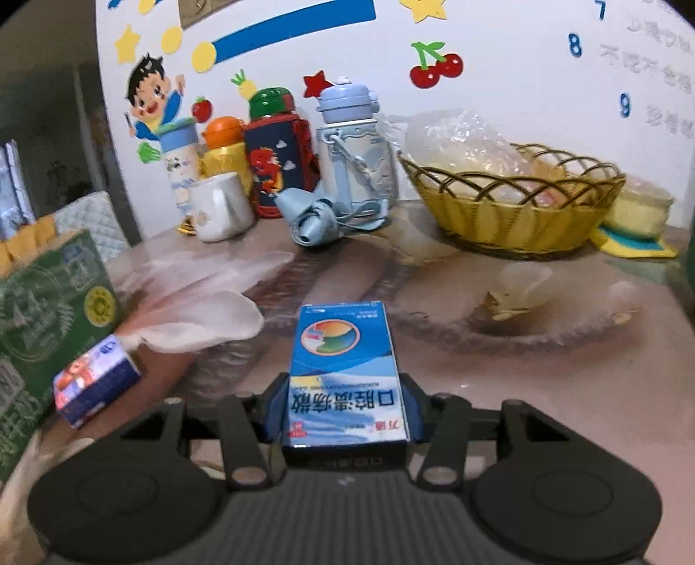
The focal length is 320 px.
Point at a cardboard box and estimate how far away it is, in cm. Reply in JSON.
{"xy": [346, 414], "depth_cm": 11.0}
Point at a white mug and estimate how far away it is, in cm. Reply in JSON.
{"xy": [223, 212], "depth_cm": 38.5}
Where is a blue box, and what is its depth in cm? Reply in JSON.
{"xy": [100, 375], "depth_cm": 17.1}
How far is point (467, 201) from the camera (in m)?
0.243
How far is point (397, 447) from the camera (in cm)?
10.1
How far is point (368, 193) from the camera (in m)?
0.376
